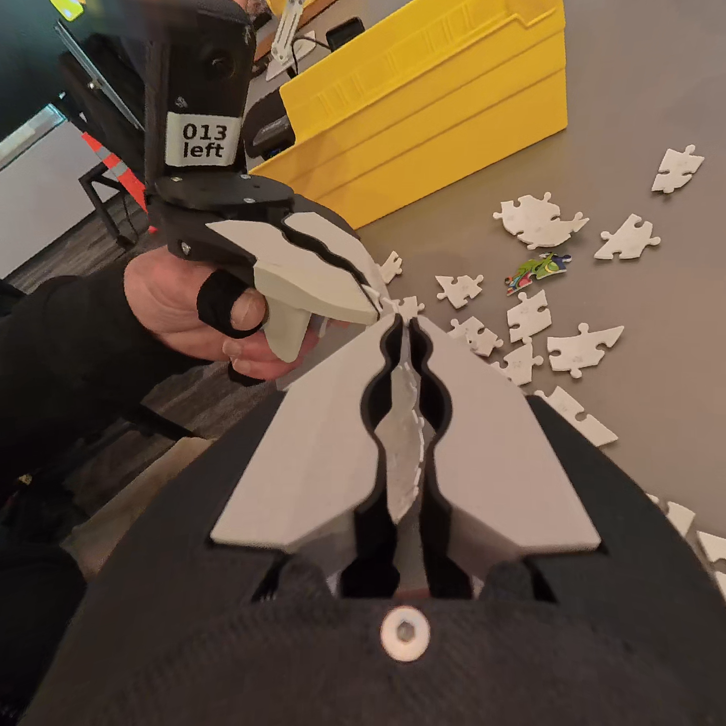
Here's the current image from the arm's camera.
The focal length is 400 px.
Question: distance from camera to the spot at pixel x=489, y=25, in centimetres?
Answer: 42.4cm.

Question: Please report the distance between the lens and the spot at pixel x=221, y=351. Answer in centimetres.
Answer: 27.2cm.

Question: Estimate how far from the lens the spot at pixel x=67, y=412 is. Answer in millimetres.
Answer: 310mm.

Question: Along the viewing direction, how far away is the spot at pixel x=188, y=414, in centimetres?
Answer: 170.6cm.

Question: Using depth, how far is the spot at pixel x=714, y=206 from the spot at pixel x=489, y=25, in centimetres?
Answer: 35.0cm.

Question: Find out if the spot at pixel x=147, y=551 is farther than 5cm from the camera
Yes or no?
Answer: Yes.

